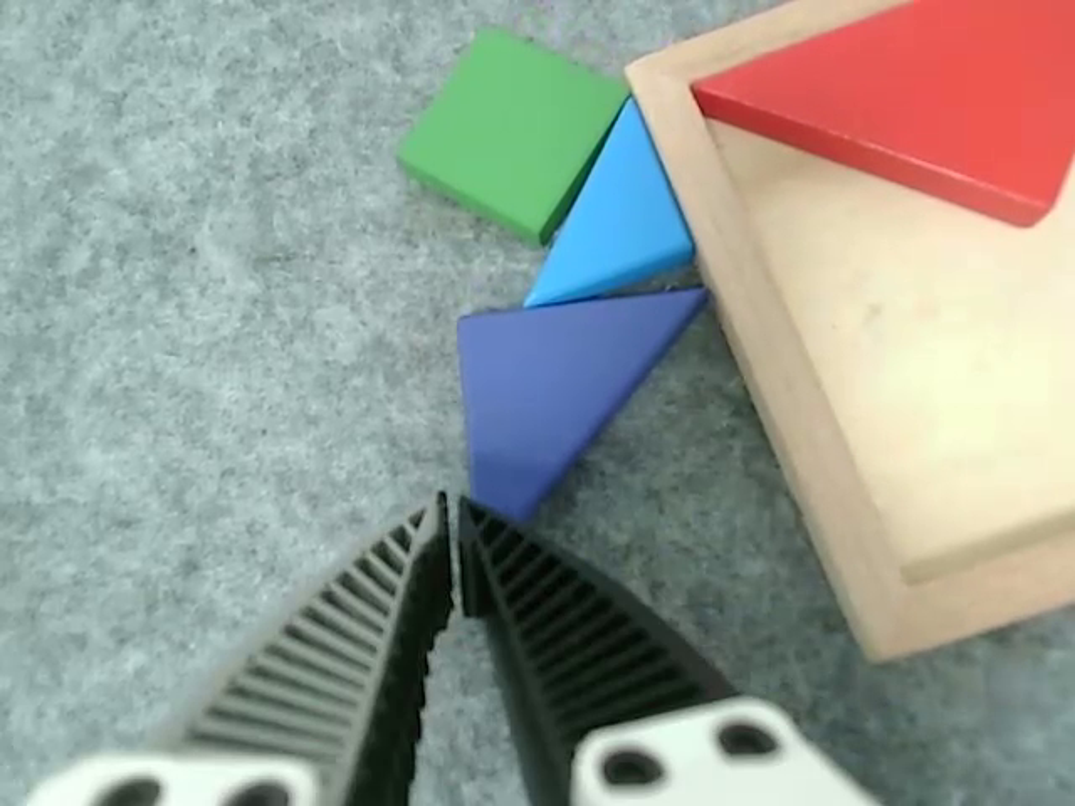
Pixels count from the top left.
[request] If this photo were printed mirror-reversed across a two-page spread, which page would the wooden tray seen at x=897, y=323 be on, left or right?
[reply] left
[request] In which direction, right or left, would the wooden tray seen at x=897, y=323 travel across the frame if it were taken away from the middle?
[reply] right
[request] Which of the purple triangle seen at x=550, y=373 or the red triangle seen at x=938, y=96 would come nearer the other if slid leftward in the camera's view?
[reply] the red triangle
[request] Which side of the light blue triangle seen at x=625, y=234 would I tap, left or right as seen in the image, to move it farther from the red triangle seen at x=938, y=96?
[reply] right
